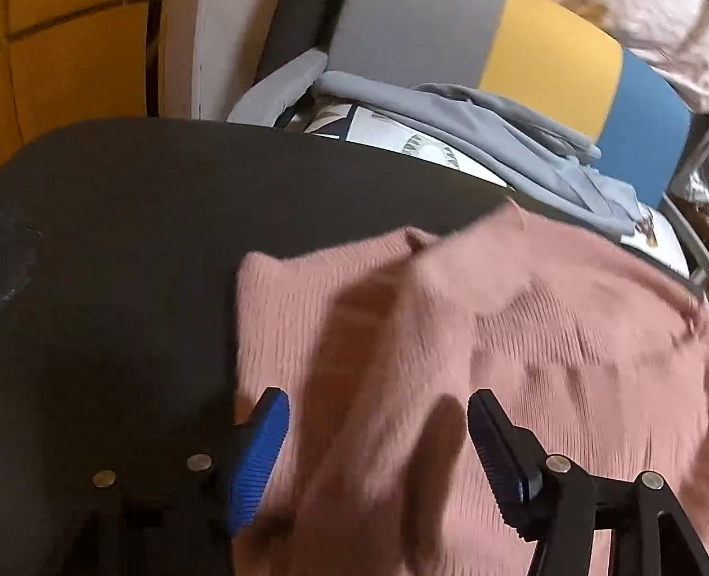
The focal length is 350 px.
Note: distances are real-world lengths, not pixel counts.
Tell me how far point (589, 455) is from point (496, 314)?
0.098 m

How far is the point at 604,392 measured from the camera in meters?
0.160

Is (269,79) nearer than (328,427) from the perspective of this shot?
No

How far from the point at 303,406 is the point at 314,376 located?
0.052 feet

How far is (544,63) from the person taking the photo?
2.114 ft

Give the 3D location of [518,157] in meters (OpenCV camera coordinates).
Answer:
(0.330, -0.269, 0.614)

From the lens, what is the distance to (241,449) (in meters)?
0.081

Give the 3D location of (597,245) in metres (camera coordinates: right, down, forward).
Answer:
(0.212, -0.039, 0.248)

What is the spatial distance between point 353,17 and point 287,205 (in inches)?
28.23

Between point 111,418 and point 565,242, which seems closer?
point 111,418

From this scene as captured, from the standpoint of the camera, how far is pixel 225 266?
0.223 meters

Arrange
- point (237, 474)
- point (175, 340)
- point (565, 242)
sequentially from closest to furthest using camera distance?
point (237, 474) → point (175, 340) → point (565, 242)

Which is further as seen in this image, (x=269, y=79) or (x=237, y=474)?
(x=269, y=79)

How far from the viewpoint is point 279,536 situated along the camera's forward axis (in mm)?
114

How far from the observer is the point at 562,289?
20.5 centimetres

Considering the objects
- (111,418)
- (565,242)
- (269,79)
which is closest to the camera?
(111,418)

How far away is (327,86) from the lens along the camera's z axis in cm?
64.8

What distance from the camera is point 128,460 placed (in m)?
0.132

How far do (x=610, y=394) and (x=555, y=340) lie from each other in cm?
5.3

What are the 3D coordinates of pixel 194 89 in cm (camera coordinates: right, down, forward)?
(-61.8, -75.4, 105.5)

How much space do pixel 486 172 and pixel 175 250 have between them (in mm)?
567

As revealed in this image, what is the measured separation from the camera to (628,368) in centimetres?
17.5

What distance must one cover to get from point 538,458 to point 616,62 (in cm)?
109.0
